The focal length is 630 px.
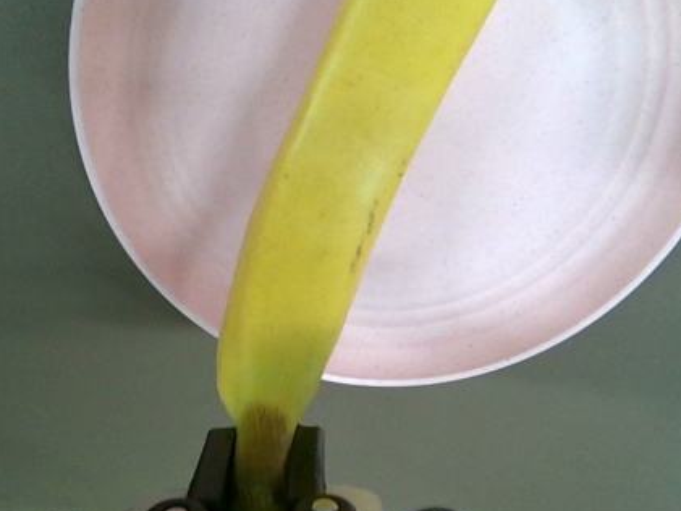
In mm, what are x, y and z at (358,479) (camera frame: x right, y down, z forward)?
(8, 101, 282)

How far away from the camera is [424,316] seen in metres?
0.235

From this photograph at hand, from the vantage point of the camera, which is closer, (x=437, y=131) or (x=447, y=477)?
(x=437, y=131)

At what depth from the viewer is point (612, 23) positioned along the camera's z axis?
0.610 ft

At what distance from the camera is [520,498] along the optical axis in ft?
0.942

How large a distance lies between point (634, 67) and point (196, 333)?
0.587ft

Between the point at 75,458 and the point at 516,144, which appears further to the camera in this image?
the point at 75,458

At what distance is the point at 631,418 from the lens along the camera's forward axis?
26.6 cm

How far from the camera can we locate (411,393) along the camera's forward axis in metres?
0.260

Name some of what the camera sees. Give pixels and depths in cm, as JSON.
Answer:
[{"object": "pink plate", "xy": [594, 183], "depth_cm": 20.9}]

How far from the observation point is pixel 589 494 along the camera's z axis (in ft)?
0.938

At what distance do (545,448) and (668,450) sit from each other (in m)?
0.052

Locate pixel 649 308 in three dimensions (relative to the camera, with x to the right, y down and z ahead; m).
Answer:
(0.117, 0.020, 0.243)

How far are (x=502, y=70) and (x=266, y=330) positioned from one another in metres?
0.115

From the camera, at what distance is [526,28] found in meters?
0.190

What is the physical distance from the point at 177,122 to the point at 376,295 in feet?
0.307

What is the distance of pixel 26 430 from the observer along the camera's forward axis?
0.886 ft
